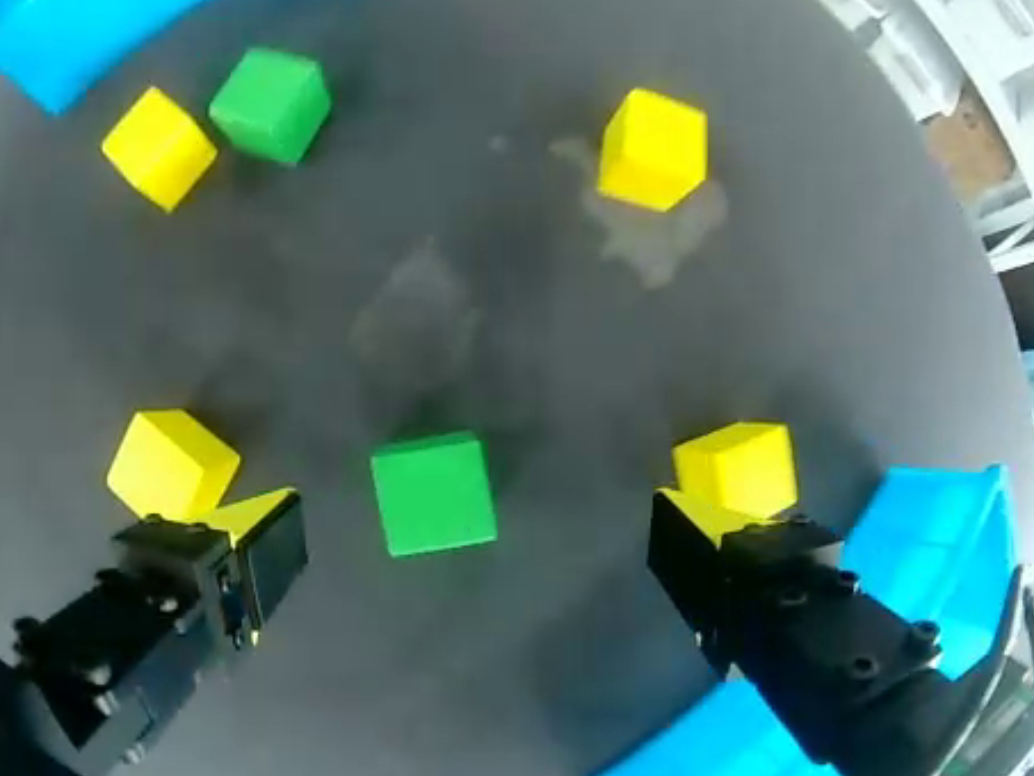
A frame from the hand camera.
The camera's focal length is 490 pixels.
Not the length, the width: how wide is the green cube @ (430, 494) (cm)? I'd estimate 3.0 cm.
